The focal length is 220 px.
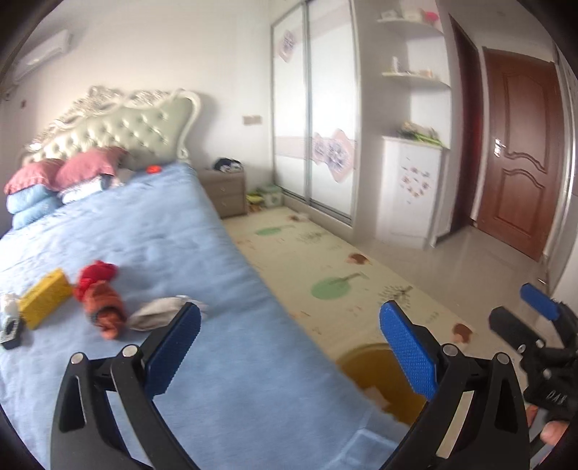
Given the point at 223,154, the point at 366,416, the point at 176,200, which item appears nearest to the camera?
the point at 366,416

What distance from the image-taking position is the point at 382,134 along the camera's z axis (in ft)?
4.015

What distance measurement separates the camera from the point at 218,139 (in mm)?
1907

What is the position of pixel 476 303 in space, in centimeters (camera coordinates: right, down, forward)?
(101.6, 33.6, 86.4)

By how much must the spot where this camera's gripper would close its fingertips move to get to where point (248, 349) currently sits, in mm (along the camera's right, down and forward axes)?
(-38, 62, 53)

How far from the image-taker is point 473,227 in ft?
5.830

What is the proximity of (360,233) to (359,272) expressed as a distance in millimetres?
388

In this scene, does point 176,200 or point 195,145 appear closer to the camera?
point 176,200

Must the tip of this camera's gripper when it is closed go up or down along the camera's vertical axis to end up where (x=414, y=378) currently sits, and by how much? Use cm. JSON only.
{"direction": "down", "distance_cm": 1.9}

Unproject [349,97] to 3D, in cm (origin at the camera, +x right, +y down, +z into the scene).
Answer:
(37.6, -92.0, 116.8)

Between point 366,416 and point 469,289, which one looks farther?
point 469,289

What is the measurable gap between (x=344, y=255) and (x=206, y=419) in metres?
1.280

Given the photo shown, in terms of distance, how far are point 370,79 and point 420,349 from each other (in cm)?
146.6

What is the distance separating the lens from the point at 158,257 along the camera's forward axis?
0.342 metres

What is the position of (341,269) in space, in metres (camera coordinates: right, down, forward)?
(0.283, 0.149, 1.201)

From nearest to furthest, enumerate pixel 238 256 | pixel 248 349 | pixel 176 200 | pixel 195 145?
pixel 248 349, pixel 238 256, pixel 176 200, pixel 195 145

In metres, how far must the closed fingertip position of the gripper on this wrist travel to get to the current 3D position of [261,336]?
0.092

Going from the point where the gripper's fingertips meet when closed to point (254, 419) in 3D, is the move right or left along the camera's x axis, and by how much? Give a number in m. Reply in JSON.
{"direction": "left", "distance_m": 0.026}

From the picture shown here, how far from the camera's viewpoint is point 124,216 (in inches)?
21.77

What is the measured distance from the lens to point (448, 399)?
40 millimetres

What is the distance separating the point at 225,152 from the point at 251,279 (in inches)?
79.85

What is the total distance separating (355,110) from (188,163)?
4.500 ft

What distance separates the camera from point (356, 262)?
4.132 ft

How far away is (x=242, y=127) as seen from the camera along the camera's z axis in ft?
6.458

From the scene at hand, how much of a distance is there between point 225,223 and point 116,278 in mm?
1559

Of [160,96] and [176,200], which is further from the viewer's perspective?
[160,96]

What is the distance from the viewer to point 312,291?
1.037 metres
